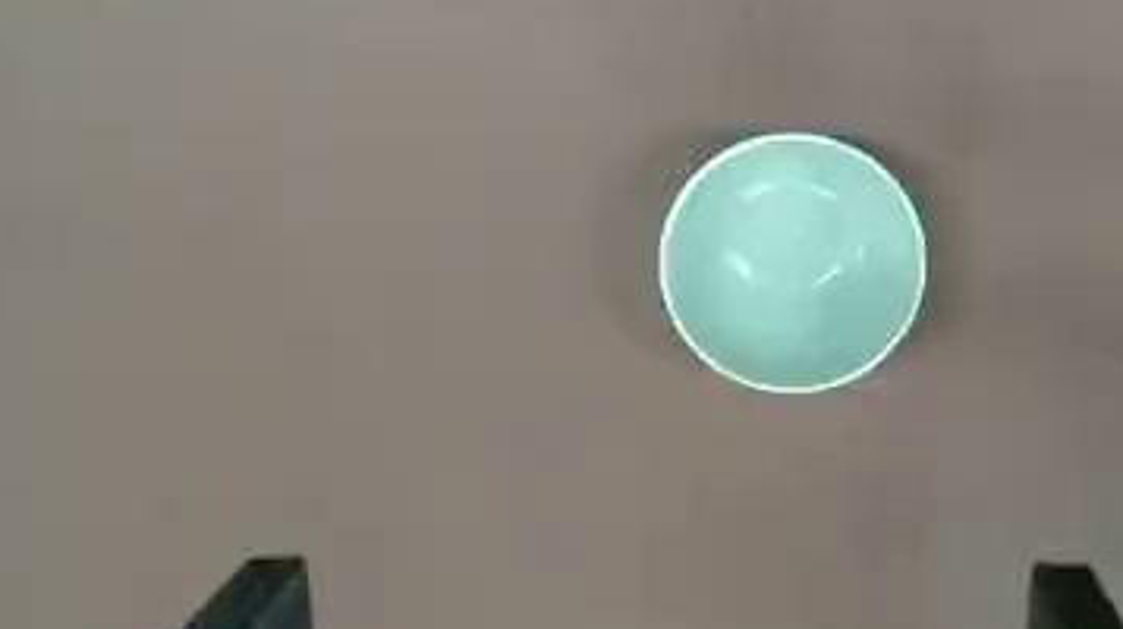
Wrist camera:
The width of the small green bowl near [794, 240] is 12.7 centimetres.
